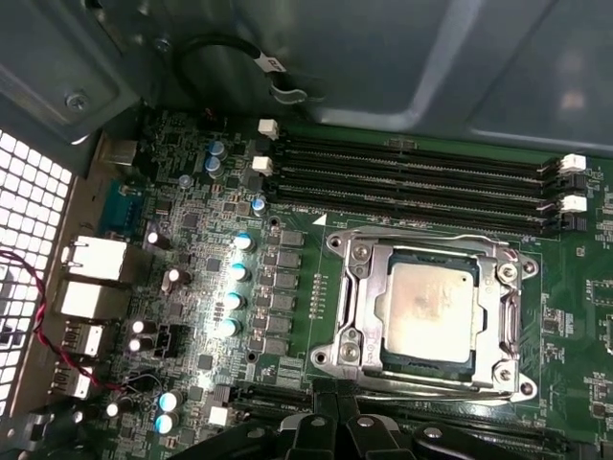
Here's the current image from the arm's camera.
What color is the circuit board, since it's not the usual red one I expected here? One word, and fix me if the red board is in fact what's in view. Green
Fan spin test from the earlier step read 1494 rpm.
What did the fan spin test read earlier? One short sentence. The fan spin test read 1494 rpm.
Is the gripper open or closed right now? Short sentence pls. The gripper looks closed, with its fingers together at the bottom of the view.
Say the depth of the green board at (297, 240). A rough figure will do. ~7 inches.
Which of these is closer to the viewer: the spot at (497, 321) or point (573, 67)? Point (573, 67).
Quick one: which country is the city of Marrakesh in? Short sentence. Marrakesh is in Morocco.
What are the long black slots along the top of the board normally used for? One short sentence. They hold the computer's memory modules.
